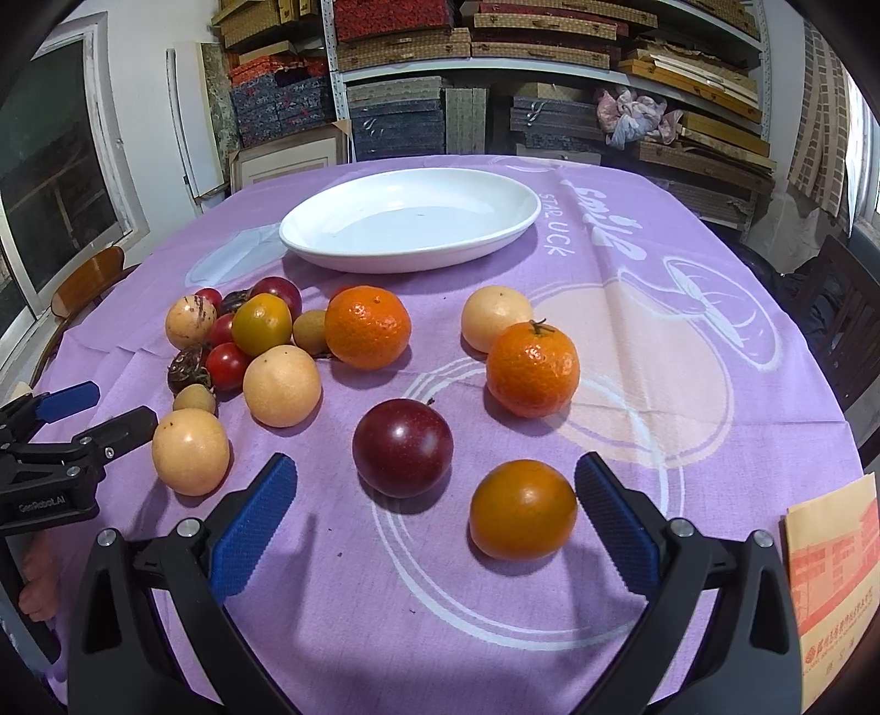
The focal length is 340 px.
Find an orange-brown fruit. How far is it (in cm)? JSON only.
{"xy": [522, 509], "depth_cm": 10.1}
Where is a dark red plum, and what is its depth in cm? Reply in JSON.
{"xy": [403, 447], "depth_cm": 12.1}
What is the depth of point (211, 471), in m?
0.130
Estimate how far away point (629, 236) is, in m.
0.311
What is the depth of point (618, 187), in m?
0.459
